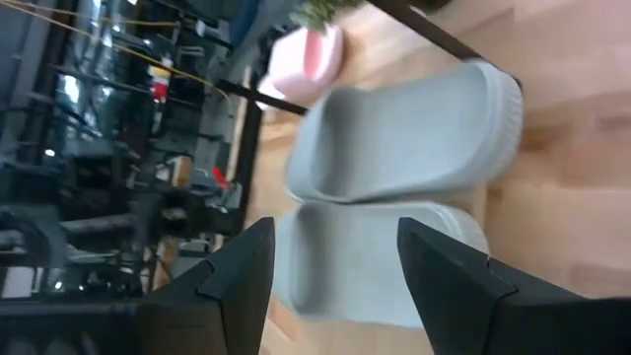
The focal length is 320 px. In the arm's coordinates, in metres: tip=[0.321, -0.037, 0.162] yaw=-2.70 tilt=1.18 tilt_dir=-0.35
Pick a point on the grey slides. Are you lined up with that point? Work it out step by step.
Grey slides: at (414, 128)
Going straight down, the gripper lands at: (579, 258)
Gap right in the image ~ -0.046 m
Gap up in the image ~ 0.088 m
Image right, in the arm's axes = (cos(yaw), sin(yaw)) = (cos(-2.70), sin(-2.70)) = (-0.904, -0.427)
Image up, in the arm's axes = (-sin(yaw), cos(yaw)) = (0.427, -0.904)
Move = gap right * image right + gap up * image up = -0.046 * (-0.904, -0.427) + 0.088 * (0.427, -0.904) = (0.079, -0.060) m
Target = tip + move = (0.321, -0.037) + (0.079, -0.060) = (0.400, -0.097) m
Distance to move = sqrt(0.079**2 + (-0.060)**2) = 0.099 m
Lined up (within 0.02 m)? 0.099 >= 0.02, so no
